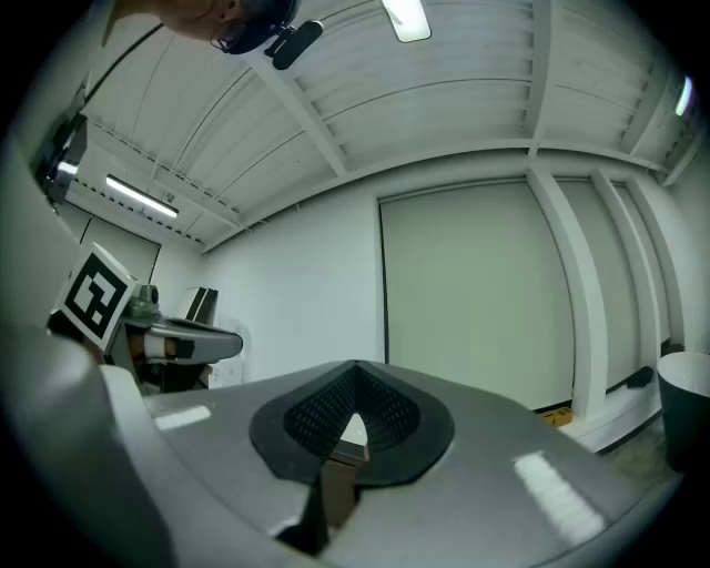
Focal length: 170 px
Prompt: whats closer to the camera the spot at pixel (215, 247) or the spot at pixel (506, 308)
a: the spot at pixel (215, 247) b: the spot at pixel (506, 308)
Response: b: the spot at pixel (506, 308)

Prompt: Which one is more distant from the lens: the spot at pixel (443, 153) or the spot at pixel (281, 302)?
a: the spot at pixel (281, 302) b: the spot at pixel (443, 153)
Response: a: the spot at pixel (281, 302)

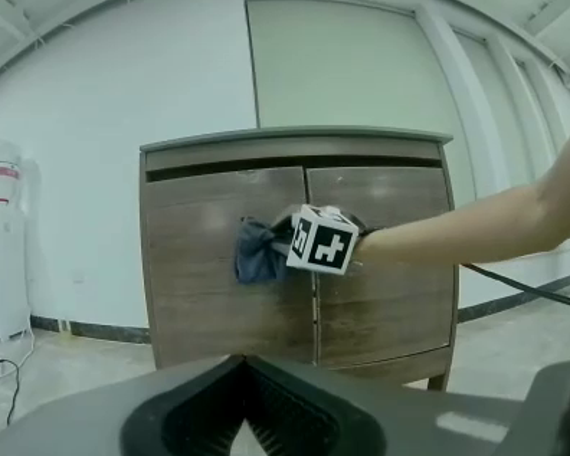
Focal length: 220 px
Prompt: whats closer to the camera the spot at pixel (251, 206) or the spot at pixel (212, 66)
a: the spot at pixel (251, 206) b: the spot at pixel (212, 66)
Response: a: the spot at pixel (251, 206)

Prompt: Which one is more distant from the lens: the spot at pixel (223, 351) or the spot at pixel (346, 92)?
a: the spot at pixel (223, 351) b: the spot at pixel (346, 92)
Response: b: the spot at pixel (346, 92)

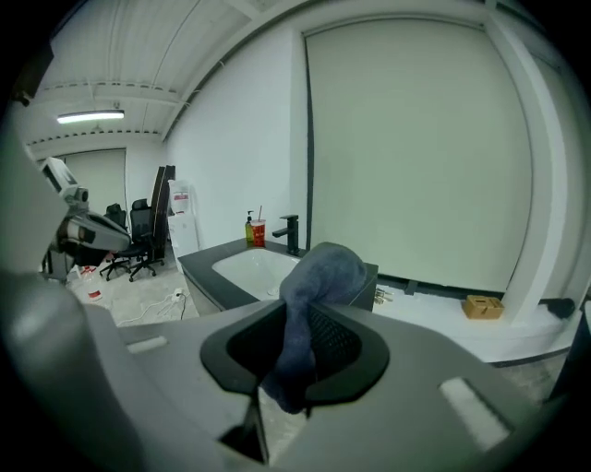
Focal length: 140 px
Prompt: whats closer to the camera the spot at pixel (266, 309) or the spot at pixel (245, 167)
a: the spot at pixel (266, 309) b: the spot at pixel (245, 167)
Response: a: the spot at pixel (266, 309)

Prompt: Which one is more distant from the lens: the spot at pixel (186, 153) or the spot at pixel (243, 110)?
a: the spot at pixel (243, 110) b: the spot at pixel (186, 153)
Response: b: the spot at pixel (186, 153)

